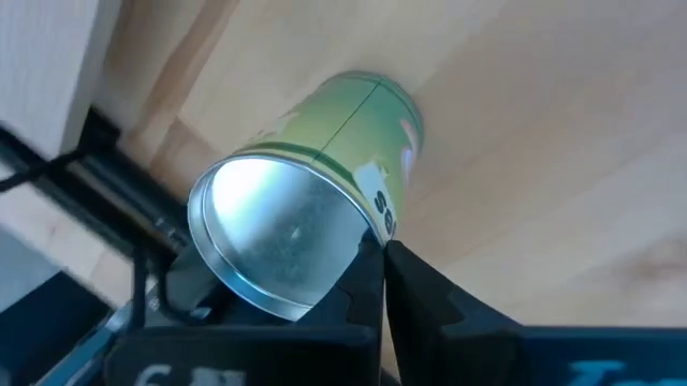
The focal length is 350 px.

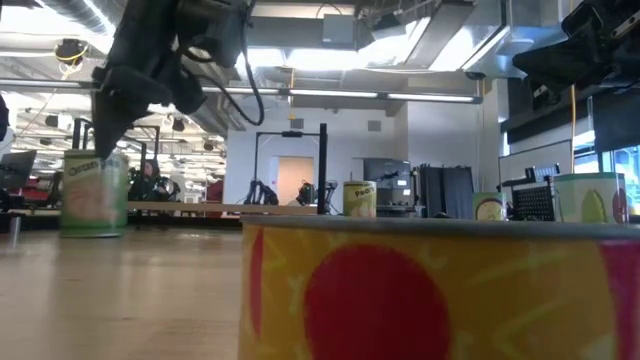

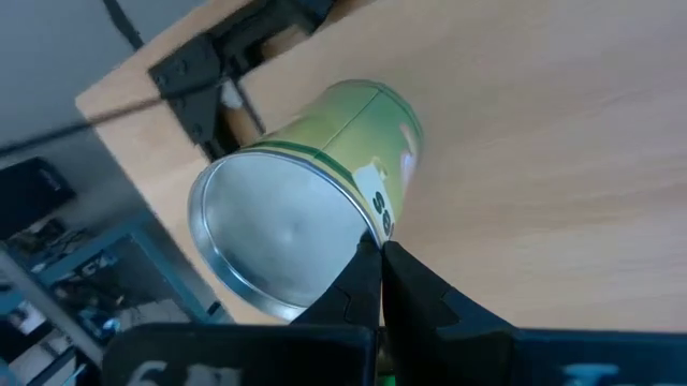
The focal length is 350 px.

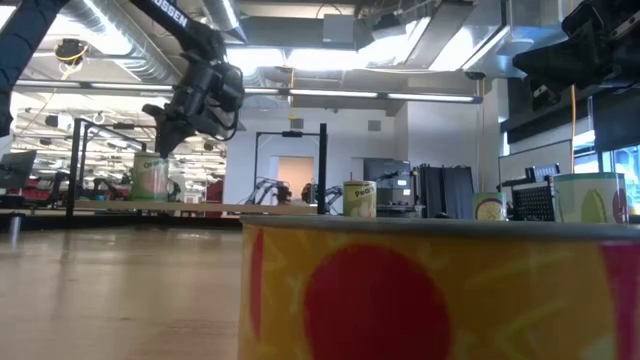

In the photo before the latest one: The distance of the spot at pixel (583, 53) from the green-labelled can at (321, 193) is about 12.5 centimeters.
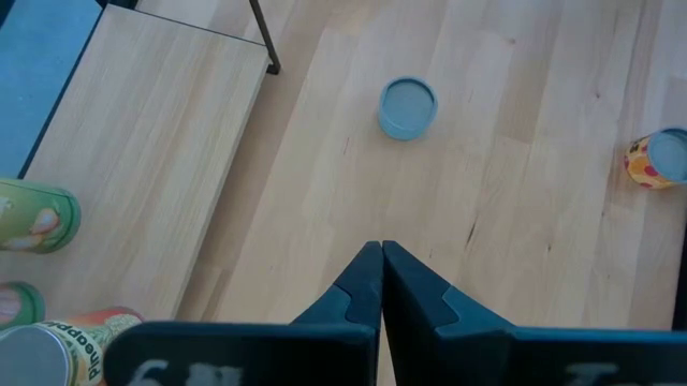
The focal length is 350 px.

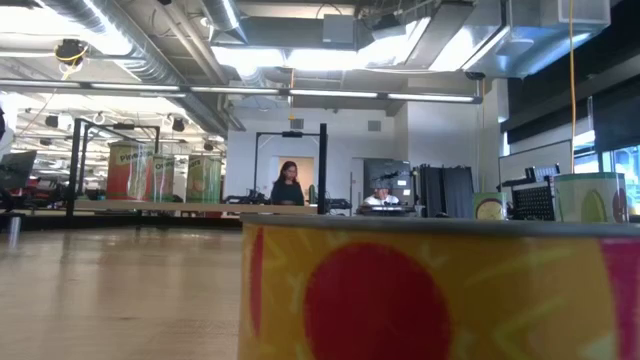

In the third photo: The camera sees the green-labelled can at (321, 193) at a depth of 11.2 centimeters.
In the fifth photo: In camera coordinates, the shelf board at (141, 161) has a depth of 35.9 centimeters.
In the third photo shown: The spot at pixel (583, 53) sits 14.3 centimeters from the camera.
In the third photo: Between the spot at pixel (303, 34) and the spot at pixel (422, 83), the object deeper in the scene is the spot at pixel (303, 34).
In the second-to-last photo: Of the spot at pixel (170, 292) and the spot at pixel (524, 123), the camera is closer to the spot at pixel (170, 292).
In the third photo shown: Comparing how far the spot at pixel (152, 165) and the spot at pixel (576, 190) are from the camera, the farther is the spot at pixel (152, 165).
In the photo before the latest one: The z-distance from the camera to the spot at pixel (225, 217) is 39.4 centimeters.
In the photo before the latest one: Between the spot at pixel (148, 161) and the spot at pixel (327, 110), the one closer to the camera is the spot at pixel (148, 161).
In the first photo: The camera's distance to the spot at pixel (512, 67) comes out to 16.0 centimeters.
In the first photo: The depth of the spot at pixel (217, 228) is 13.2 centimeters.
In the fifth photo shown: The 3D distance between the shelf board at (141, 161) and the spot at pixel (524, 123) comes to 43.5 centimeters.
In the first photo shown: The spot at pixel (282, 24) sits 17.9 centimeters from the camera.
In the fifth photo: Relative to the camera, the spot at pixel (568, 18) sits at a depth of 44.3 centimeters.
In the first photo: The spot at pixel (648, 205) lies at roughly 17.5 centimeters from the camera.
